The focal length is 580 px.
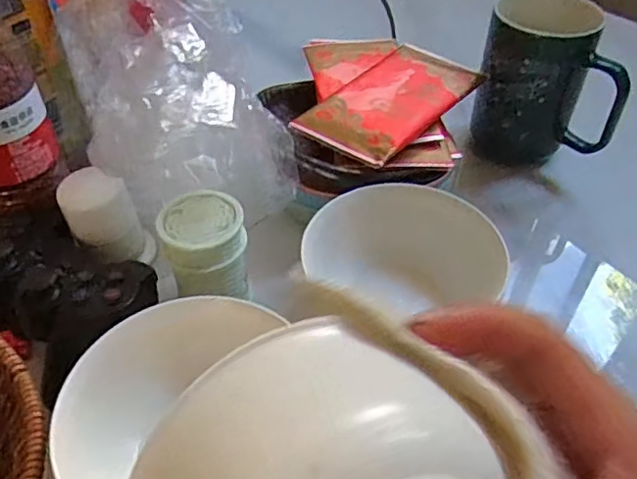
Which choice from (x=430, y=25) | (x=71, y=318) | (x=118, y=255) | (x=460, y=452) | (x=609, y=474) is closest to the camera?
(x=460, y=452)

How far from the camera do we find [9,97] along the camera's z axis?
0.350 meters

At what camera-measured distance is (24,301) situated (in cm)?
32.9

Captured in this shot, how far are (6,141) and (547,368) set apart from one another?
339 millimetres

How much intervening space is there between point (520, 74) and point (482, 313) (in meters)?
0.320

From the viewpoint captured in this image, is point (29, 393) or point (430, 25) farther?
point (430, 25)

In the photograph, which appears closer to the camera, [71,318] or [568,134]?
[71,318]

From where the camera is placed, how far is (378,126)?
15.10 inches

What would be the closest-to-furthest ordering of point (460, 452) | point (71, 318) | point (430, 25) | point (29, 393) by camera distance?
1. point (460, 452)
2. point (29, 393)
3. point (71, 318)
4. point (430, 25)

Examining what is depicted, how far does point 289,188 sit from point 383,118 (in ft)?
0.264

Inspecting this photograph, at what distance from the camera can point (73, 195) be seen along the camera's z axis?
0.369 meters

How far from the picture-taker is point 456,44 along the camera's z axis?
1.964 feet

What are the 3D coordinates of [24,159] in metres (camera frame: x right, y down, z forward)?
(-0.191, -0.052, 0.374)

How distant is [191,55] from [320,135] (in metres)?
0.111

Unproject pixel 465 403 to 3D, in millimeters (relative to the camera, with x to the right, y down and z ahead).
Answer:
(38, 42, 148)

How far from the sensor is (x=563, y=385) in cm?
17.0

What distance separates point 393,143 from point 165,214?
150 millimetres

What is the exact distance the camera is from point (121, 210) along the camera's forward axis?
0.382 meters

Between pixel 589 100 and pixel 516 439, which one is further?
pixel 589 100

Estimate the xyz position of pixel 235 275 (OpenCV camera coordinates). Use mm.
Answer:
(-50, 22, 348)

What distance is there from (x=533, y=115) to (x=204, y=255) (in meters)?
0.278

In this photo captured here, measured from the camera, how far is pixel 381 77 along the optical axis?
0.433 m

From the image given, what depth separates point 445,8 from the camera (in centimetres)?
69.6
